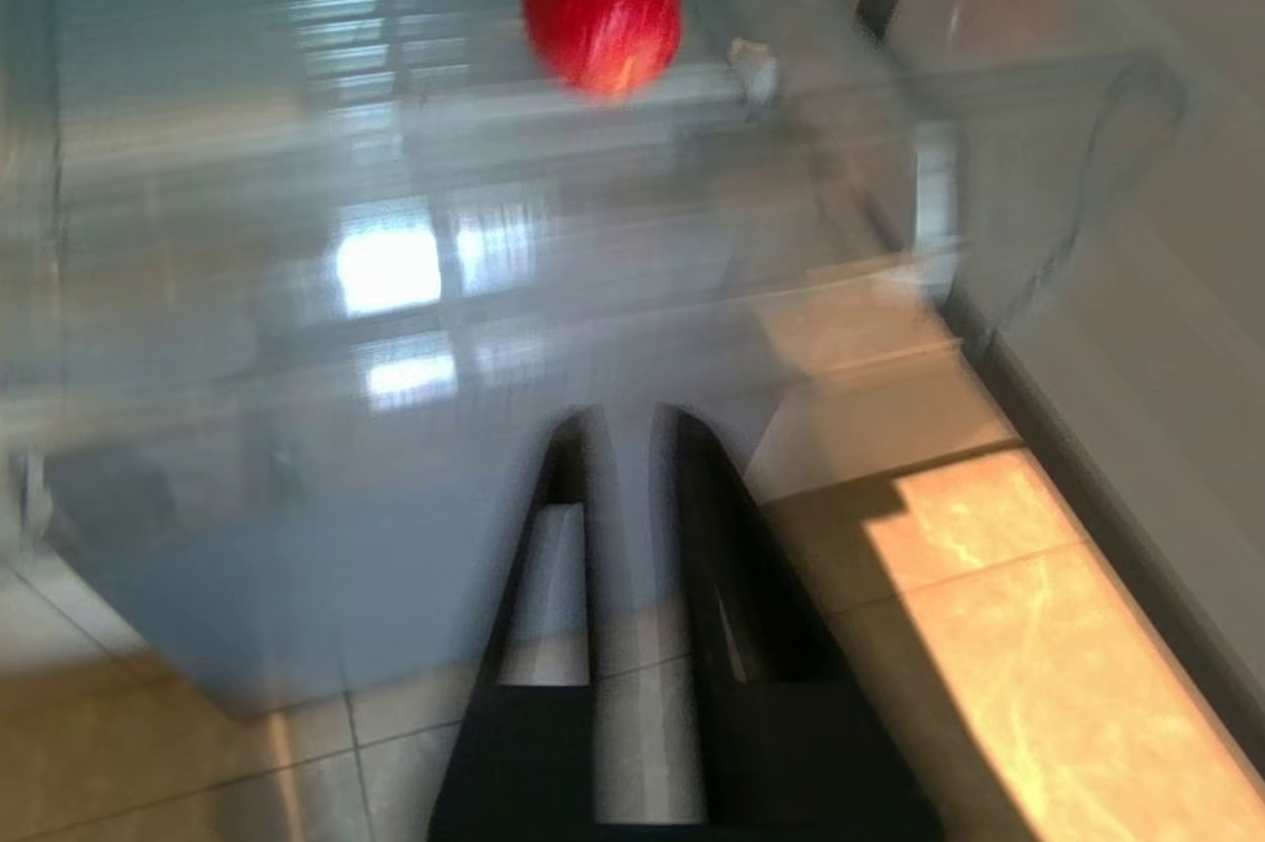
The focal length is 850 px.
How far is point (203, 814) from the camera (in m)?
1.052
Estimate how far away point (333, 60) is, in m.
0.482
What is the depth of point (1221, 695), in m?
0.364
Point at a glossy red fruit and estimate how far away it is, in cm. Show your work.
Pixel: (605, 29)
Edges: (531, 42), (679, 42)
Apparent size = 679 − 531 = 148 px
True size ≈ 7.8 cm
Depth = focal length × true size ÷ apparent size = 850 × 7.8 ÷ 148 = 44.8 cm
